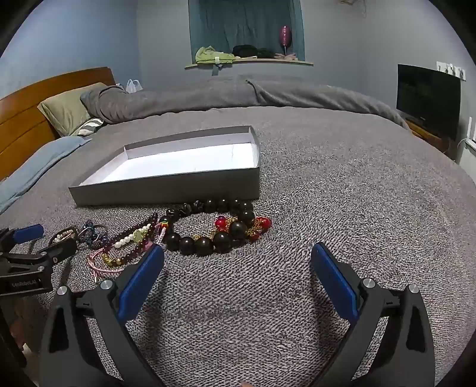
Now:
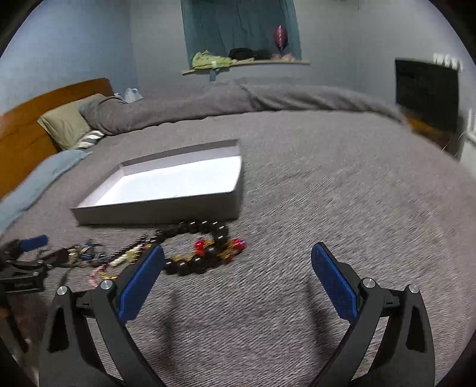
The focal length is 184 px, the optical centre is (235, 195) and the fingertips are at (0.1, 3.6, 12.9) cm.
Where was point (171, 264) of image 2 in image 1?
[189, 243]
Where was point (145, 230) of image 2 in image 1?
[155, 210]
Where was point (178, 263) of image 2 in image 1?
[199, 241]
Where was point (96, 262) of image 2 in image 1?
[97, 244]
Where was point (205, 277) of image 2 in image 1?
[232, 255]
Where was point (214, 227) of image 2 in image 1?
[236, 205]
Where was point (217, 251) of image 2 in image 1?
[243, 227]
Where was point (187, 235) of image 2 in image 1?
[203, 215]
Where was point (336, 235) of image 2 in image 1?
[360, 215]
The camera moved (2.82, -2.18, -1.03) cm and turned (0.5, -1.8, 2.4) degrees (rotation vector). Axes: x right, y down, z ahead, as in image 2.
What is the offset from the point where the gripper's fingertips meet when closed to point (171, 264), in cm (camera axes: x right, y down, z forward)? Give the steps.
Match in image 1: (189, 243)
Lens distortion: too large to triangulate
Depth ≈ 14.5 cm
Right of the camera ≈ -5.6 cm
Down from the camera ≈ 6.0 cm
Offset = (right, down, depth) − fingertips = (-5.6, 6.0, 14.5) − (0.1, 3.6, 12.9) = (-5.7, 2.4, 1.6) cm
Would the fingertips close on that exact spot? no
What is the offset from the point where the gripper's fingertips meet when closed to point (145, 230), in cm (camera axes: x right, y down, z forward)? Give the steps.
Match in image 1: (155, 210)
Lens distortion: too large to triangulate
Depth ≈ 20.8 cm
Right of the camera ≈ -11.2 cm
Down from the camera ≈ 4.4 cm
Offset = (right, down, depth) − fingertips = (-11.2, 4.4, 20.8) − (0.1, 3.6, 12.9) = (-11.3, 0.8, 7.9) cm
Would the fingertips close on that exact spot? no
